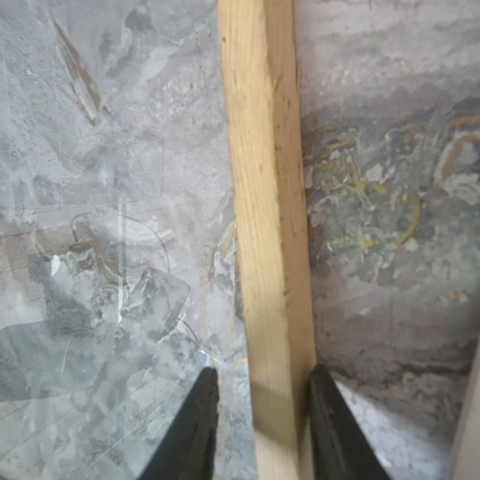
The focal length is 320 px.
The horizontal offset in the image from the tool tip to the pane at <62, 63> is 9.1 centimeters left.
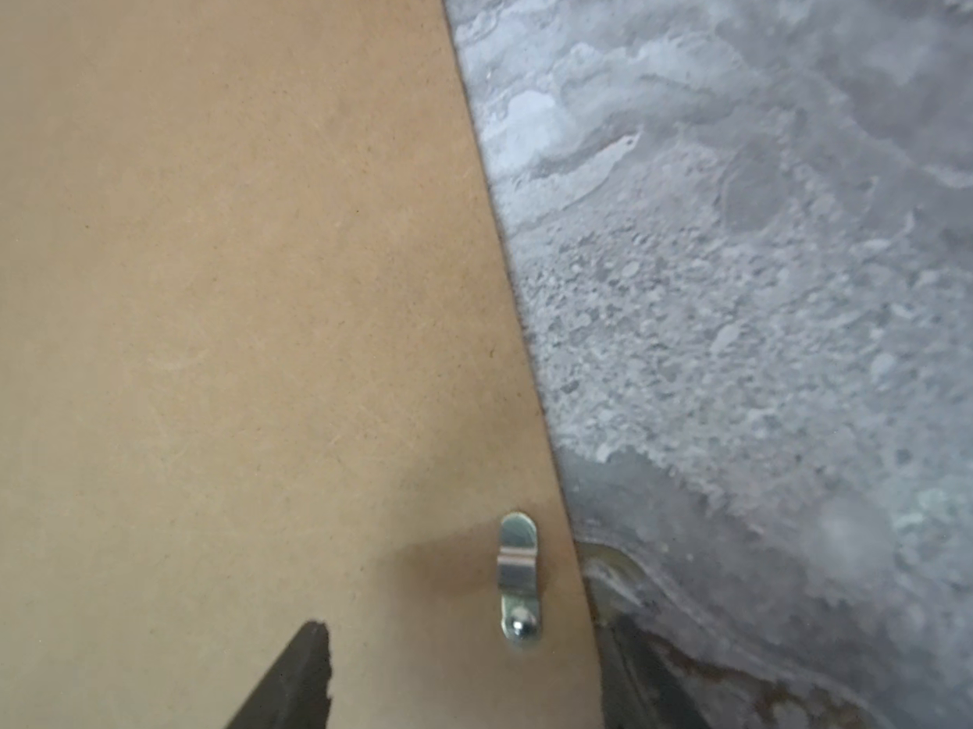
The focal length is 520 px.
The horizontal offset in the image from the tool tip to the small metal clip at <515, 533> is 1.2 centimeters right.
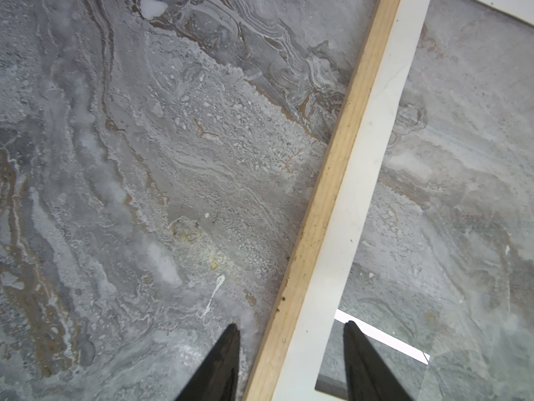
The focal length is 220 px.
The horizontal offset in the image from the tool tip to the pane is 14.9 centimeters right.
